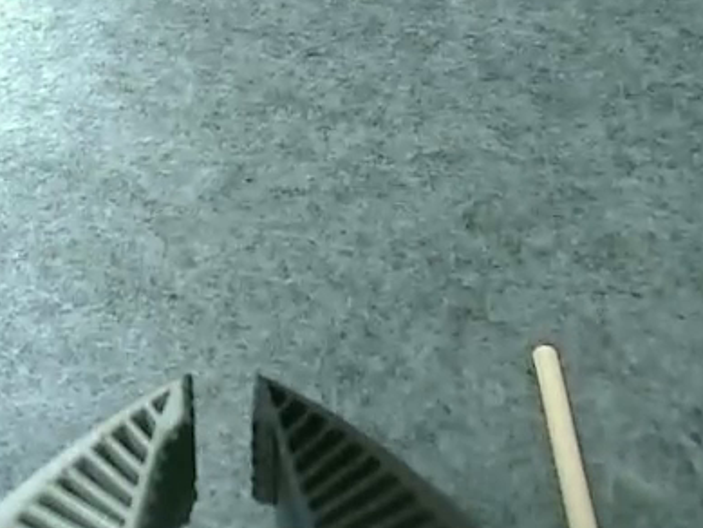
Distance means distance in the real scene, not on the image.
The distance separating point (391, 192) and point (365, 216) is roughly 1 centimetre.
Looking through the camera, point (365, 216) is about 23 centimetres away.
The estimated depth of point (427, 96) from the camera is 26 centimetres.
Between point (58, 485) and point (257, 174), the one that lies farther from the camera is point (257, 174).
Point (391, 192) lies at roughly 24 centimetres from the camera.
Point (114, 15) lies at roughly 28 centimetres from the camera.
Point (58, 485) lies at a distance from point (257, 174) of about 15 centimetres.
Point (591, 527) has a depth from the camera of 19 centimetres.
